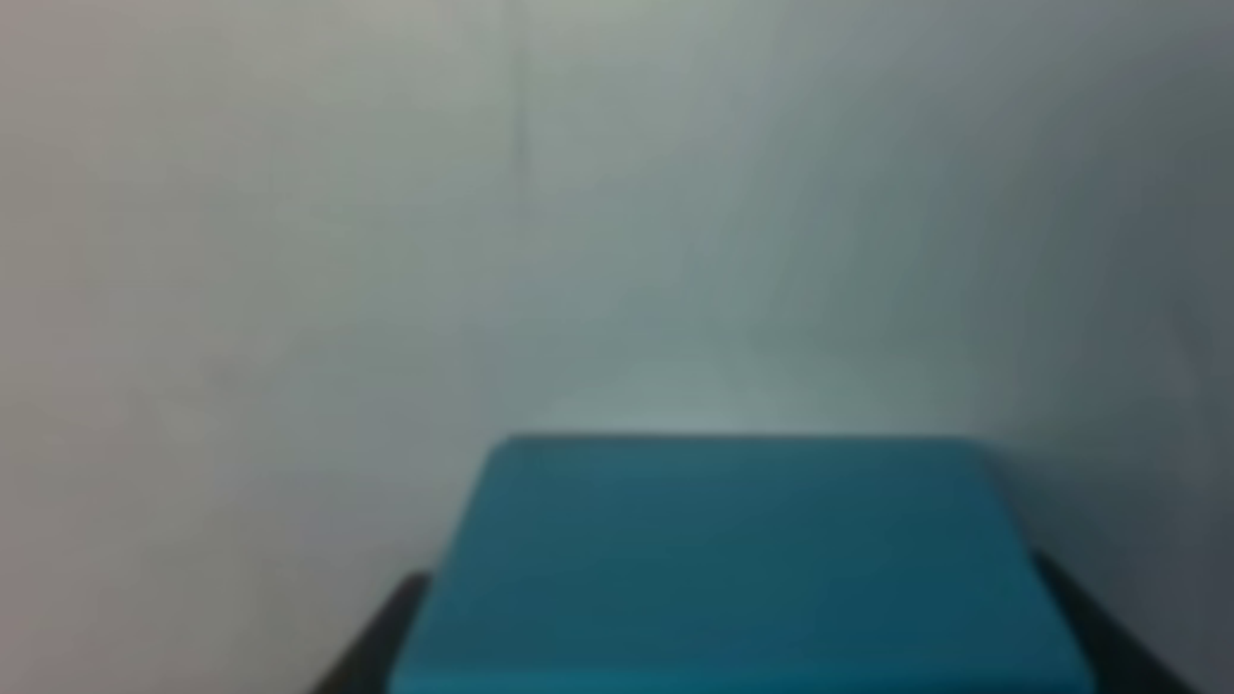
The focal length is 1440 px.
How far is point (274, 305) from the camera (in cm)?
11.7
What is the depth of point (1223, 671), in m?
0.111
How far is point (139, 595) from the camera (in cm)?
12.4
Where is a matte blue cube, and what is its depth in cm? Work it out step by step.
Pixel: (678, 640)
Edges: (410, 640), (1071, 640)
Size in the image = 1071 − 410 = 661 px
True size ≈ 4.1 cm
Depth = focal length × true size ÷ size in the image = 1440 × 4.1 ÷ 661 = 8.9 cm
